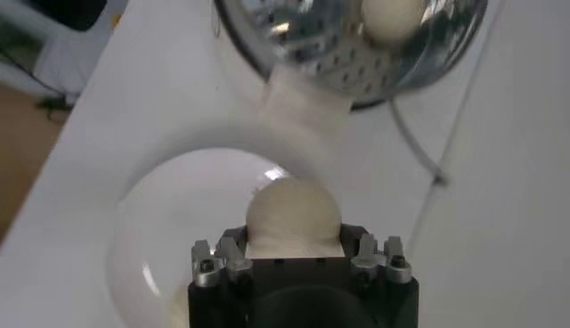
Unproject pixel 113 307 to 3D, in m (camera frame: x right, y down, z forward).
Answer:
(-0.241, 0.191, 0.403)

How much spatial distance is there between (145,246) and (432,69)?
43.2cm

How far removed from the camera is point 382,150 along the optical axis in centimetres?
53.7

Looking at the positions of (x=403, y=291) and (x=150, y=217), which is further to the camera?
(x=150, y=217)

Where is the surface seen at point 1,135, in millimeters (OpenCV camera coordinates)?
(-975, -117, 993)

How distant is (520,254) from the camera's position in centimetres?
42.2

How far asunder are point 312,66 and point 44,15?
0.883 metres

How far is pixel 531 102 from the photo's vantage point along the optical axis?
488mm

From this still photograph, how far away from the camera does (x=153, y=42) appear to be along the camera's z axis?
430 mm

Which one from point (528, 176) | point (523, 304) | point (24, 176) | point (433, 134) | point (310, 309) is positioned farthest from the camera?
point (24, 176)

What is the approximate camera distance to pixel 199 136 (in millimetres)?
450

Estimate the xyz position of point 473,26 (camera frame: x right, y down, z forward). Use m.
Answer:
(0.195, -0.150, 0.304)

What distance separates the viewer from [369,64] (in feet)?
1.179

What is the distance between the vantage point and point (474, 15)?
30.4 centimetres

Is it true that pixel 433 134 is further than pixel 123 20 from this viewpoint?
Yes

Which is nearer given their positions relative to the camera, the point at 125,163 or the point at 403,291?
the point at 403,291

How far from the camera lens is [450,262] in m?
0.479

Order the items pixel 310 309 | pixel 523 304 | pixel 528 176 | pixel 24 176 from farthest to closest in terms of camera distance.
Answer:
1. pixel 24 176
2. pixel 528 176
3. pixel 523 304
4. pixel 310 309

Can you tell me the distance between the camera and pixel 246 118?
469mm

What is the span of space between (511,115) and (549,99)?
5.5 cm

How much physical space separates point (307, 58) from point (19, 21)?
927mm

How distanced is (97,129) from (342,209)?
1.317 feet

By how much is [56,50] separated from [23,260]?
69.4 cm
